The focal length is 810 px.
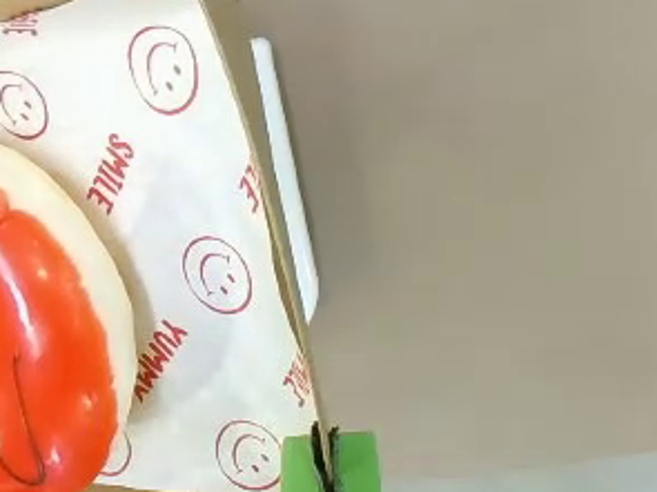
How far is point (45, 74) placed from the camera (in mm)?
164

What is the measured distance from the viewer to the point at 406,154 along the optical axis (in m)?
0.440

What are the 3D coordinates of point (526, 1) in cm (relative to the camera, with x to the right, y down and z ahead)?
(10.4, -12.7, 40.0)

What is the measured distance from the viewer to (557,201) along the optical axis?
44.4 centimetres

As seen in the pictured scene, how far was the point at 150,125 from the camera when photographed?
6.37 inches

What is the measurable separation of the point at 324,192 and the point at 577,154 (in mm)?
144

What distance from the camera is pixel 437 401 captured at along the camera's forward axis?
0.508 m

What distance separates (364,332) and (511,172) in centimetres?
13.2

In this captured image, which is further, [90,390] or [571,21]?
[571,21]

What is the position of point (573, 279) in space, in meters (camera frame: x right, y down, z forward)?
(0.145, 0.019, 0.464)

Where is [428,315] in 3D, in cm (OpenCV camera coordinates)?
(6.0, 4.1, 48.1)

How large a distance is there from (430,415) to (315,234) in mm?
146

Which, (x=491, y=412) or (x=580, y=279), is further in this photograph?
(x=491, y=412)

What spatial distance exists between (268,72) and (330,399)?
218mm

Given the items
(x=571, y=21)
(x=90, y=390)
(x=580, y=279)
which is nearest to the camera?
(x=90, y=390)

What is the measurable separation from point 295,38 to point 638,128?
19.4 cm

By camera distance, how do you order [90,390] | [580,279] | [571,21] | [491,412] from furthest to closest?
[491,412], [580,279], [571,21], [90,390]

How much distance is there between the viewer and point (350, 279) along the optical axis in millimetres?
475

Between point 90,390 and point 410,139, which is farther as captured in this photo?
point 410,139

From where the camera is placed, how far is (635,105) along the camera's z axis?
16.44 inches

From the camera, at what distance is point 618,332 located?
477mm

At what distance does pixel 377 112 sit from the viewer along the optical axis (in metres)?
0.431
